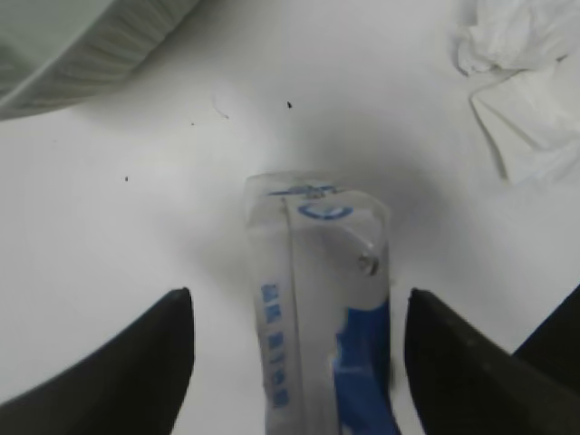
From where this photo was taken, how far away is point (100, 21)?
About 11.3 cm.

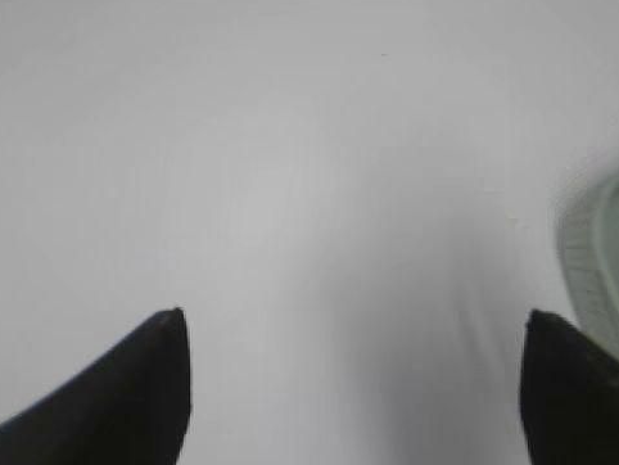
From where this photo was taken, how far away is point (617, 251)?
About 35.3 cm.

